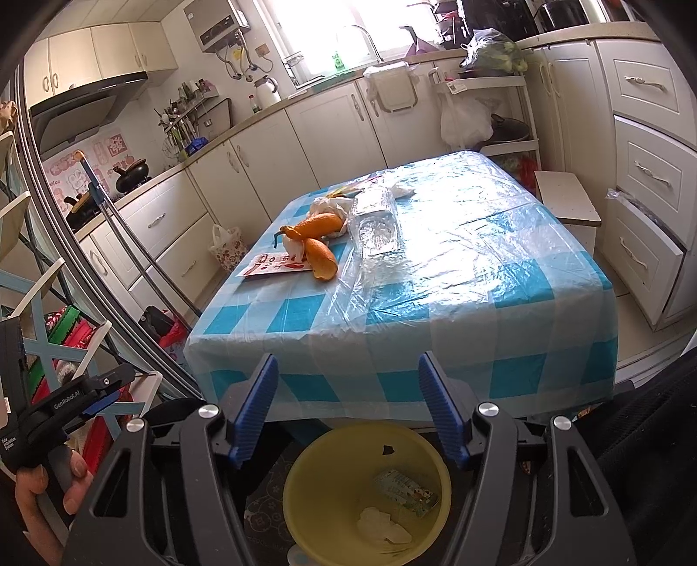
<question>Say the depth of the spot at pixel (295, 117). Give it in metres. A rough figure will do.</question>
<answer>around 1.1 meters</answer>
<question>Say the depth of the spot at pixel (245, 176). Give it in metres. A rough figure will do.</question>
<answer>around 1.4 meters</answer>
<question>Say the depth of the spot at pixel (371, 152). Give it in metres. A rough figure will do.</question>
<answer>around 1.2 meters</answer>
